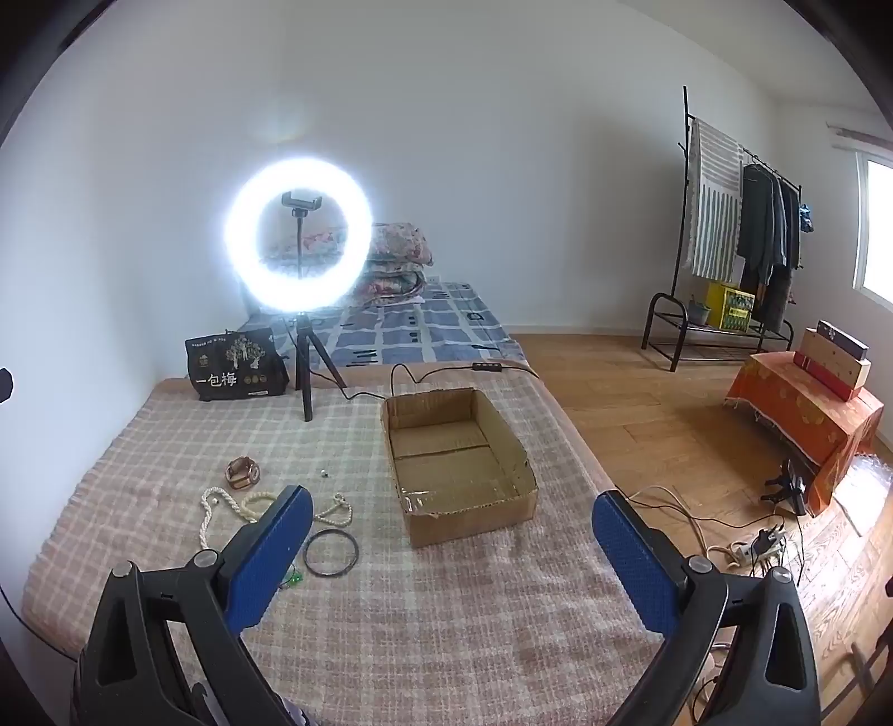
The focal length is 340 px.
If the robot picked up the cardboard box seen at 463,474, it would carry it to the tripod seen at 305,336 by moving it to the left in the frame.
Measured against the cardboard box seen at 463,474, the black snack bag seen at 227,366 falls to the left in the image.
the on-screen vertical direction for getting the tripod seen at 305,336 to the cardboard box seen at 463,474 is down
